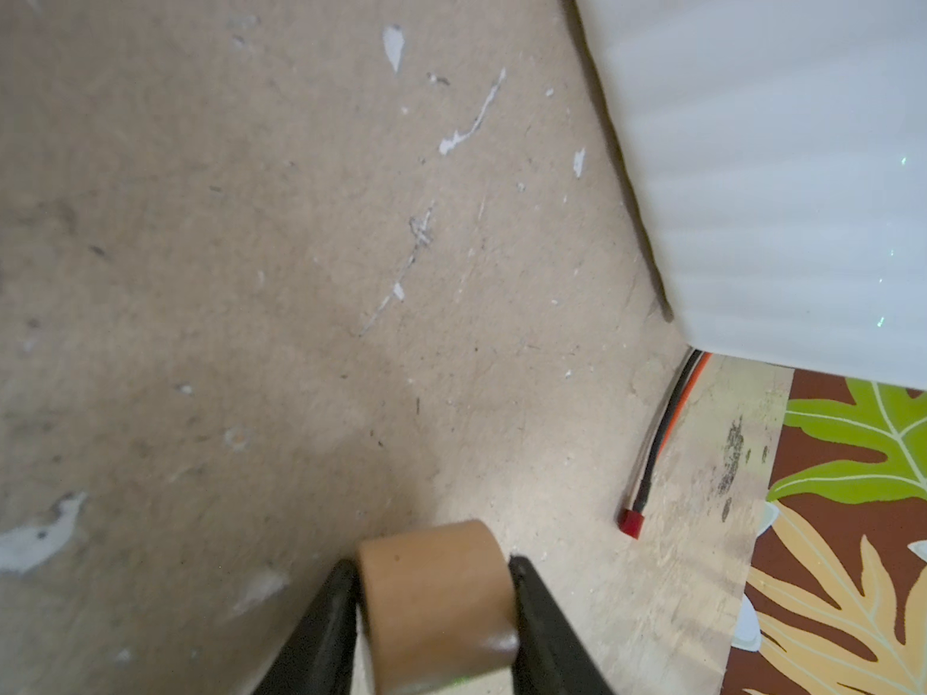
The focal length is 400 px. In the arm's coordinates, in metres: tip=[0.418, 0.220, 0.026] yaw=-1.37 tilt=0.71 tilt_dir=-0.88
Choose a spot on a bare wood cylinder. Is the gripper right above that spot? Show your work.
Bare wood cylinder: pixel (432, 598)
Spot straight below the gripper: (426, 582)
Gap right in the picture ≈ -0.009 m
Gap up in the picture ≈ 0.008 m, after correcting for the viewing angle (in raw pixels, the point is below the landing spot)
Picture right, in the arm's axes = (cos(yaw), sin(yaw)) = (cos(-1.37), sin(-1.37)) = (0.199, -0.980)
Picture up, in the arm's axes = (-sin(yaw), cos(yaw)) = (0.980, 0.199)
Move = gap right × picture right + gap up × picture up = -0.009 × (0.199, -0.980) + 0.008 × (0.980, 0.199) = (0.006, 0.010) m
Target = tip + move = (0.418, 0.220) + (0.006, 0.010) = (0.424, 0.230) m
Distance to move = √(0.006² + 0.010²) = 0.012 m
Lined up (within 0.02 m)? 0.012 < 0.02, so yes
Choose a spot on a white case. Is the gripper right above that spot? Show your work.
White case: pixel (817, 184)
Spot straight below the gripper: (426, 582)
Gap right in the picture ≈ 0.091 m
Gap up in the picture ≈ 0.089 m
Picture right, in the arm's axes = (cos(yaw), sin(yaw)) = (cos(-1.37), sin(-1.37)) = (0.199, -0.980)
Picture up, in the arm's axes = (-sin(yaw), cos(yaw)) = (0.980, 0.199)
Move = gap right × picture right + gap up × picture up = 0.091 × (0.199, -0.980) + 0.089 × (0.980, 0.199) = (0.105, -0.071) m
Target = tip + move = (0.418, 0.220) + (0.105, -0.071) = (0.523, 0.149) m
Distance to move = √(0.105² + (-0.071)²) = 0.127 m
Lined up (within 0.02 m)? 0.127 ≥ 0.02, so no
